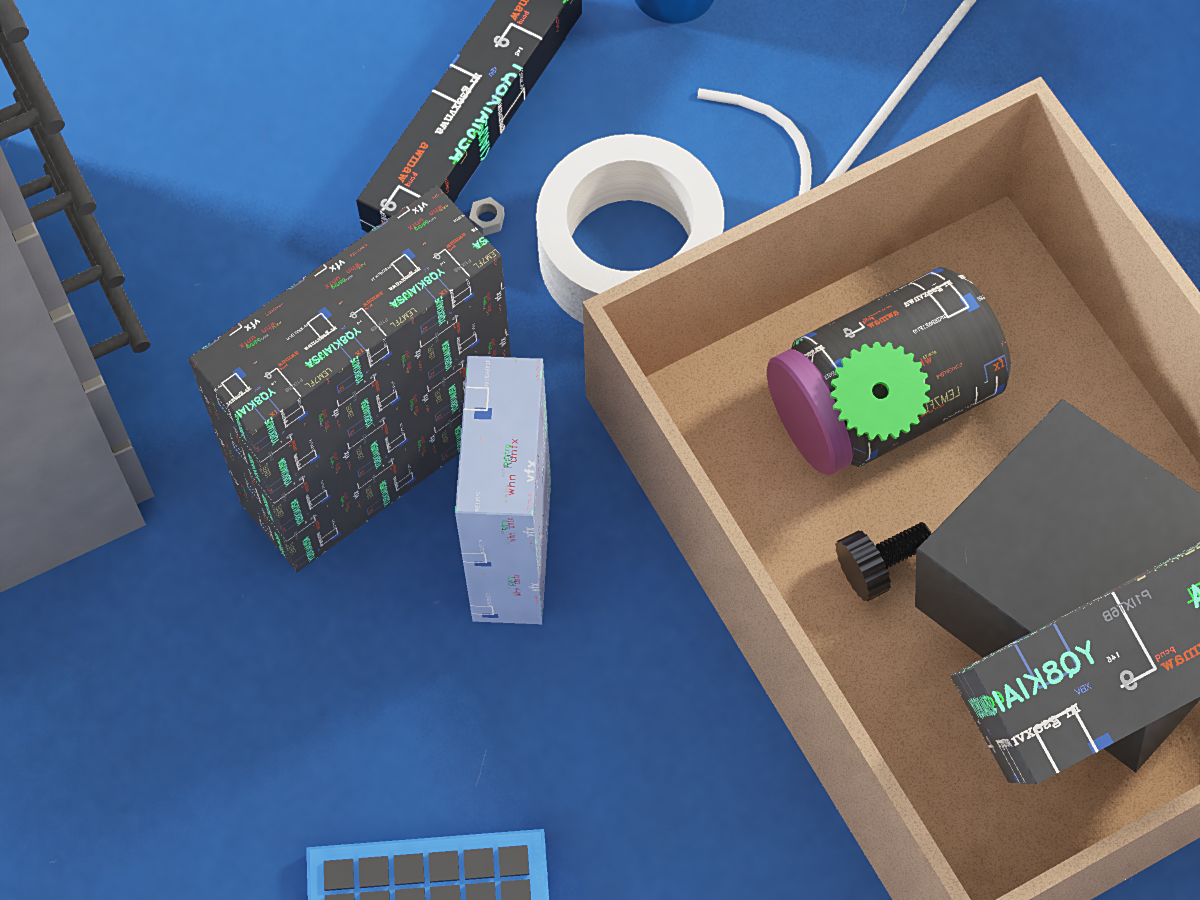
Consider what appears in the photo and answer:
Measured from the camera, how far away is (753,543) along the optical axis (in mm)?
1428

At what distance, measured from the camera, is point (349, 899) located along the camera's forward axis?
4.363 feet

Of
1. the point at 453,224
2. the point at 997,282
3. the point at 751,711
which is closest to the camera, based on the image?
the point at 453,224

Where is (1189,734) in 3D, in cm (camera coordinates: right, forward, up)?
(32.9, 137.8, -15.9)

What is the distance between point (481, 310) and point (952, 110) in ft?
1.275

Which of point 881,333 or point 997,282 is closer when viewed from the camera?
point 881,333

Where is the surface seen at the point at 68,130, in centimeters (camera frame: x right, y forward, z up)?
(-33.4, 154.9, 20.1)

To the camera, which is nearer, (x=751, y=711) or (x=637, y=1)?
(x=751, y=711)

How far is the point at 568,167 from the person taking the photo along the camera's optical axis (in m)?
1.480

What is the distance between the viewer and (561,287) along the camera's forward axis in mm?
1470

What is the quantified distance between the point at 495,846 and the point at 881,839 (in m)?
0.210

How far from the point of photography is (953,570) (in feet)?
4.280

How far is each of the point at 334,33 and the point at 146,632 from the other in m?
0.416

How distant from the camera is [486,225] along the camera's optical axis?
150.7 cm

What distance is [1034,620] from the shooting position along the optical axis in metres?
1.285

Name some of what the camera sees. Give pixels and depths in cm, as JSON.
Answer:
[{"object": "nut", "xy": [487, 207], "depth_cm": 151.8}]

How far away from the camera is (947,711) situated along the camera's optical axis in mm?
1385

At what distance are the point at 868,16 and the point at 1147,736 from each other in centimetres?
53.4
